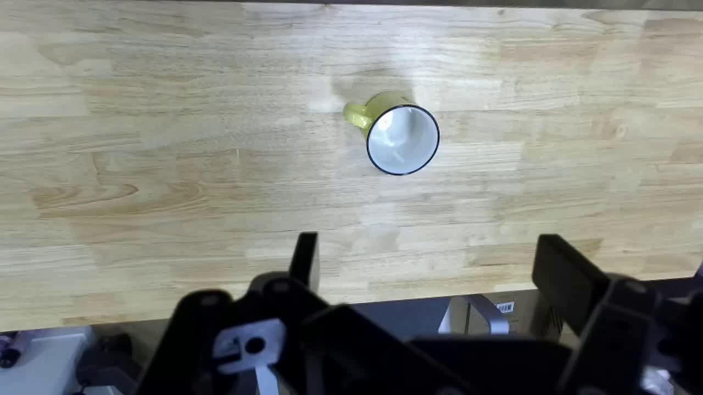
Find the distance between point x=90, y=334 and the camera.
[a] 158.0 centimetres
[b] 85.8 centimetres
[a]
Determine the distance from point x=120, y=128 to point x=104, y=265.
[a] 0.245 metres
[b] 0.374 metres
[a]
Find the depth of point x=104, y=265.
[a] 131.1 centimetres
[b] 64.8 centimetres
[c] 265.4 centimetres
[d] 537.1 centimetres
[b]
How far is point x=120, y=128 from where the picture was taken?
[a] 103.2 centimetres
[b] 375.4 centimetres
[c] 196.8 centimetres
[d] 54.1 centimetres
[d]
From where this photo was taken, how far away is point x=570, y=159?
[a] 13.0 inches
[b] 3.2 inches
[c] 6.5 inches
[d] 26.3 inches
[d]
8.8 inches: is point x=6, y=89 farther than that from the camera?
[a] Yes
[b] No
[a]
